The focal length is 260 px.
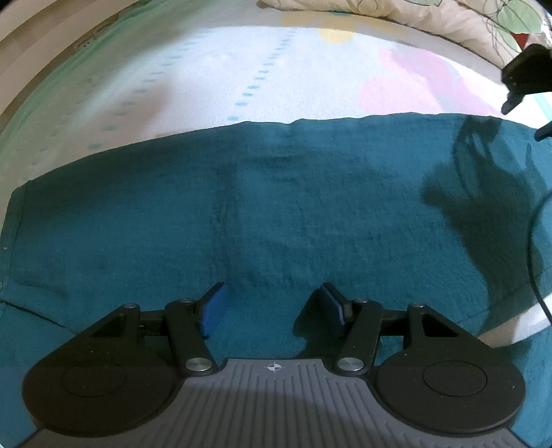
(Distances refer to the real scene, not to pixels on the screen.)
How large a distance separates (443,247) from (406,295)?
40 millimetres

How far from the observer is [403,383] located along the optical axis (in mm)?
48

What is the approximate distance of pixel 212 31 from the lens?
0.960 feet

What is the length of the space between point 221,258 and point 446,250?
0.432 ft

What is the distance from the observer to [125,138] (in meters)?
0.193

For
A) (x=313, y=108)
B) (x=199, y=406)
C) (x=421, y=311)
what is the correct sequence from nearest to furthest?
(x=199, y=406), (x=421, y=311), (x=313, y=108)

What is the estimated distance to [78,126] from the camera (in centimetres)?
21.0

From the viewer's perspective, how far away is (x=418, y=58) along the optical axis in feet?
0.808

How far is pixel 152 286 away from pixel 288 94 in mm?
185

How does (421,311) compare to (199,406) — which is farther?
(421,311)

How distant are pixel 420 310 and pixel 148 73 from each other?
34.5 centimetres

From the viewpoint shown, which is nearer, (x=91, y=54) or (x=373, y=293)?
(x=373, y=293)

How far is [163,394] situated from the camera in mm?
46

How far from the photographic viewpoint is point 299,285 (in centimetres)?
12.6

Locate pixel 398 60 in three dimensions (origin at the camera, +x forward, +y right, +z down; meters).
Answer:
(0.239, 0.153, -0.208)

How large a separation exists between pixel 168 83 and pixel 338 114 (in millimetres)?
182

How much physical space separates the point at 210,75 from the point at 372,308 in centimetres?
25.6

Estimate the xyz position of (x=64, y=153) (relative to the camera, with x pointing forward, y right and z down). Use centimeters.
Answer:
(19.2, -22.0, -7.9)

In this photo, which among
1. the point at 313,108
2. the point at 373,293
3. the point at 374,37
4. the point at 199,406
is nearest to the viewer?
the point at 199,406

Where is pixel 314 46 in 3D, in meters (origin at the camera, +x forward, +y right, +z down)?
(0.250, 0.048, -0.221)

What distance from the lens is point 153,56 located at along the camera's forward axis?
0.269 metres

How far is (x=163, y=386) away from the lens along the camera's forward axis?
48 millimetres

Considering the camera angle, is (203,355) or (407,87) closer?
(203,355)
